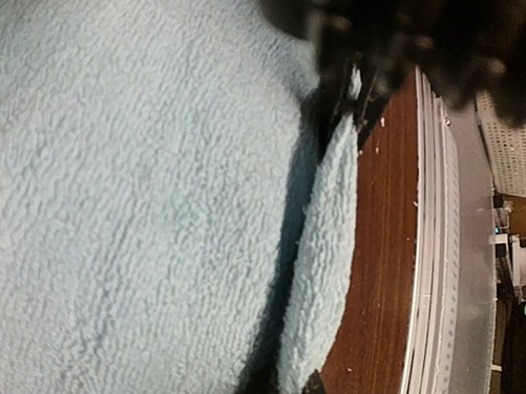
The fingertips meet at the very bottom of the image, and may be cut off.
Seen from my wrist camera, is the light blue towel @ (127, 141) above or below my line, and how far?
Up 70 mm
Relative to the hand, does the light blue towel @ (127, 141) fall on the left or right?
Left
